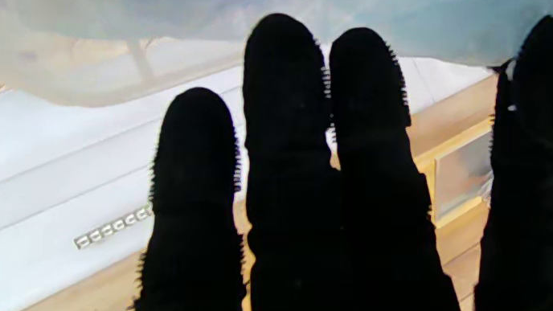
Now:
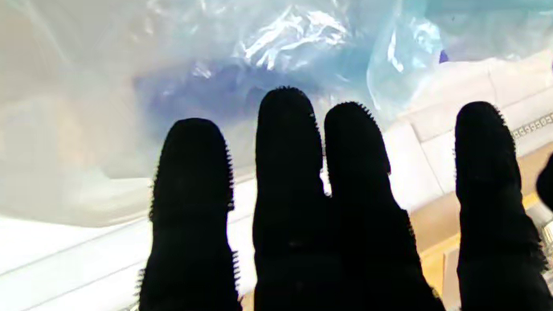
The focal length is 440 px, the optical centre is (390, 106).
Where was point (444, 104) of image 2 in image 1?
hidden
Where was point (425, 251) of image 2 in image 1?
[418, 158]
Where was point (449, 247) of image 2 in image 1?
[442, 153]
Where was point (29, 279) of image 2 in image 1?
[17, 192]
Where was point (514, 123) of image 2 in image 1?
hidden
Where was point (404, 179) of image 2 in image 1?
hidden
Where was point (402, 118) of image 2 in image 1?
hidden
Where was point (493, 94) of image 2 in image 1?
hidden
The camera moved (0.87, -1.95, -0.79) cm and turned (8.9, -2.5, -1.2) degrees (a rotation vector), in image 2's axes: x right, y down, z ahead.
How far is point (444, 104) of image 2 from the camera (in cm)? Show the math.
In image 1: hidden, so can't triangulate
Depth: about 40.8 cm
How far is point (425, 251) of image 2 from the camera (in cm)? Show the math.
In image 1: (418, 158)
Lens distortion: small
Corrected for the turn = (418, 158) rotated by (-8.9, 2.5, 1.2) degrees = (437, 230)
Disparity in y = 230 - 251 = -21 px
Pixels from centre = 230 - 106 = 124 px
Depth = (focal length * move down - pixels from centre * move ahead) / disparity = (440 * (-1.95) - 124 * (-0.79)) / (-21) = (-858 - (-97.96)) / (-21) = -760.04 / (-21) = 36.2 cm
